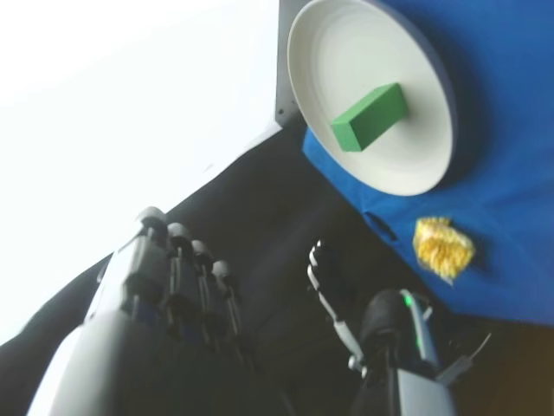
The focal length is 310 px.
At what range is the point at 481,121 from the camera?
0.18 meters

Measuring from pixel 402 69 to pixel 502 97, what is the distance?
2.70 inches

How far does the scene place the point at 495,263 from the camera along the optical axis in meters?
0.28

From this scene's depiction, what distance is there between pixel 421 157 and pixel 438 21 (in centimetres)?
10.4

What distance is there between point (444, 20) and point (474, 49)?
0.02 m

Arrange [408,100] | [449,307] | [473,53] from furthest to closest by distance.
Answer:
[449,307] > [408,100] > [473,53]

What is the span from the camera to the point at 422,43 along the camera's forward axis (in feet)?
0.57

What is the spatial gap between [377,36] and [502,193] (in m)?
0.14

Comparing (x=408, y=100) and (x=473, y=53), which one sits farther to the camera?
(x=408, y=100)

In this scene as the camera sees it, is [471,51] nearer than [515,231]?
Yes

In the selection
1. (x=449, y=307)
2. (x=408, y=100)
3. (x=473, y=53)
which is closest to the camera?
(x=473, y=53)

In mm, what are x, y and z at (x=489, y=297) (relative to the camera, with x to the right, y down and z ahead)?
(235, 71, 333)

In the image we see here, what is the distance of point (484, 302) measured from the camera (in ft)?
1.15

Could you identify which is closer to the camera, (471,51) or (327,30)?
(471,51)

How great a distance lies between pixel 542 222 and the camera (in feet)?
0.67

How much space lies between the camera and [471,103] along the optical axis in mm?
182

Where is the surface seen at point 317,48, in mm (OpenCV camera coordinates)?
(28, -159, 249)

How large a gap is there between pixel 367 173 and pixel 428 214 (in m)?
0.08

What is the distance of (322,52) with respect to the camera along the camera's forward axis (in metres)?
0.25

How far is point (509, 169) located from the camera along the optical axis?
0.19m

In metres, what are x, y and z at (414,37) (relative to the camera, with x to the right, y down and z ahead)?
(0.078, -0.119, 0.173)

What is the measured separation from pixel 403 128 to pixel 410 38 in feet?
0.26

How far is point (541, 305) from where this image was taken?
268 millimetres
